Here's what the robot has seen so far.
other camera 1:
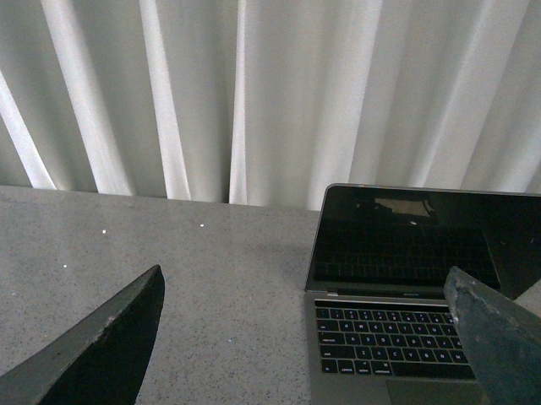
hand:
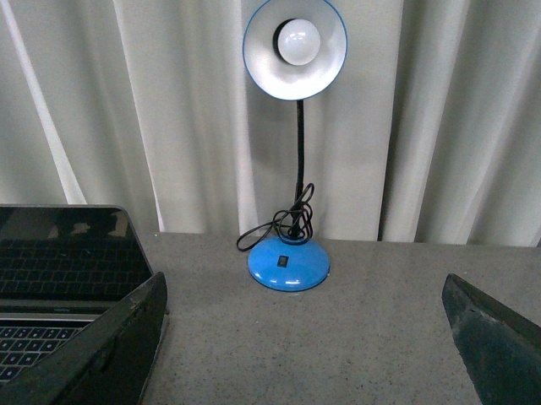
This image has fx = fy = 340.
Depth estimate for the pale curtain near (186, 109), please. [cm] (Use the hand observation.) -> about 54.5 centimetres
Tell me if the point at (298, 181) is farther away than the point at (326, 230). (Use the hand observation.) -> nope
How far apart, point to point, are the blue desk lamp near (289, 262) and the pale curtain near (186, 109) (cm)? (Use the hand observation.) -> about 29.6 centimetres
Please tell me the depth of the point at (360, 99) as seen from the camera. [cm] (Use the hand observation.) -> about 50.5 centimetres
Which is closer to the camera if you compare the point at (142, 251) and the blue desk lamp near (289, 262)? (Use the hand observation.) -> the point at (142, 251)
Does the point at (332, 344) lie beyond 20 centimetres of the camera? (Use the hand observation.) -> yep
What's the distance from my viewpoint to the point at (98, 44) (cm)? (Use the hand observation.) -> about 53.0 centimetres
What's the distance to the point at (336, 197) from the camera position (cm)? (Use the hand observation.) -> about 60.0 centimetres
